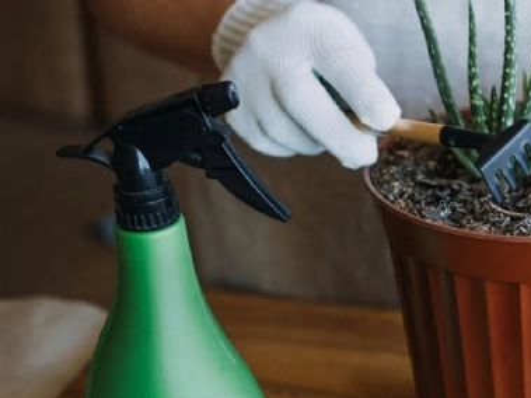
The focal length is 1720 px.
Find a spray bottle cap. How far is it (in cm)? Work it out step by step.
Position in the image: (171, 146)
Endpoints: (59, 154), (236, 152)
Span in pixels = sqrt((236 - 59)**2 + (154 - 152)**2) = 177 px
Physical span ~ 9.6 cm
Distance = focal length * physical span / span in pixels = 1720 * 9.6 / 177 = 93.3 cm
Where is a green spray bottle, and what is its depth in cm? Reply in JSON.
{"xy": [175, 346], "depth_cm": 97.5}
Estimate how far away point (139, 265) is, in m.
0.962
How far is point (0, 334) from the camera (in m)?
1.186
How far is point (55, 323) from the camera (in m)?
1.200
